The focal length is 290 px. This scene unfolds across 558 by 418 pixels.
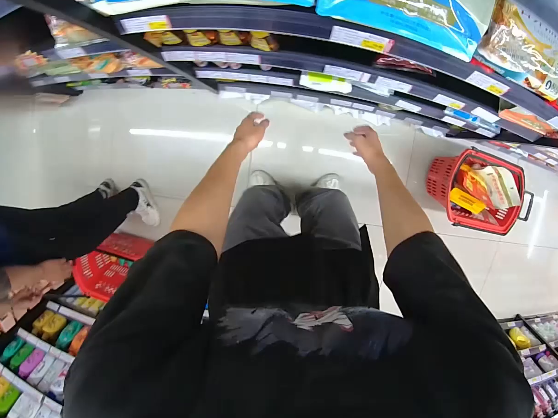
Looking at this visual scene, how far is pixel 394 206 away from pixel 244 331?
33.1 centimetres

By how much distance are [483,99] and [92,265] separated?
5.626 feet

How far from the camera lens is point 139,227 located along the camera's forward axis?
133.9 cm

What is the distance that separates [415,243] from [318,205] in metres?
0.485

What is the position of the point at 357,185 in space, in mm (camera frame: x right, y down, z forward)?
(365, -112, 1291)

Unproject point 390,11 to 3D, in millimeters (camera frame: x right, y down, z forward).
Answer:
(152, -270, 298)

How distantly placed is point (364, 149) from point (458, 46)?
1.001 ft

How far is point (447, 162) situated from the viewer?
1076 millimetres

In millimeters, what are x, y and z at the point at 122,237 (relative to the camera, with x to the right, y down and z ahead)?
(-857, 159, 1386)

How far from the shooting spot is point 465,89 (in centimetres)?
57.0

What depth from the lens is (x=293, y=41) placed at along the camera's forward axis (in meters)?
0.556

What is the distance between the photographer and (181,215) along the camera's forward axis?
1.272 feet

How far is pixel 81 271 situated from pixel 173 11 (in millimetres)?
1275

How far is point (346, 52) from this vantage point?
562mm

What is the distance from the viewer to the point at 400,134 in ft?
4.035

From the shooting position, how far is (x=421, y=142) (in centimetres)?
123.4

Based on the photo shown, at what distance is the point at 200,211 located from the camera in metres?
0.400
